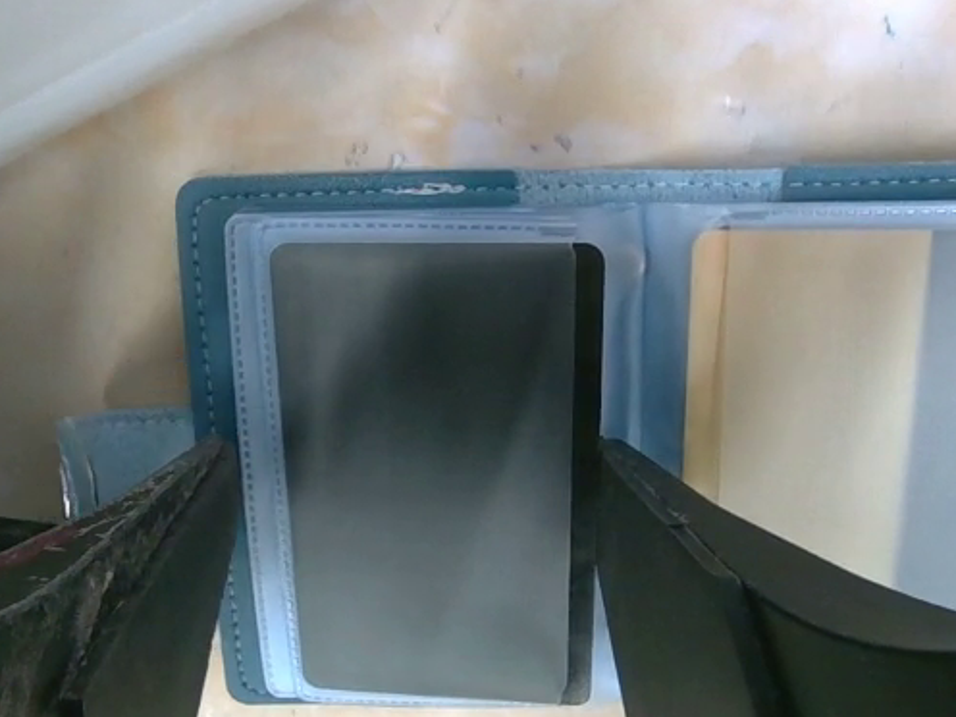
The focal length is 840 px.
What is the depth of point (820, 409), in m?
0.14
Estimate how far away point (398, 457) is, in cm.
14.5
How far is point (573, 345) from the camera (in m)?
0.14
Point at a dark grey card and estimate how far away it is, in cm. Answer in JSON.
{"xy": [423, 330], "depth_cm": 13.9}
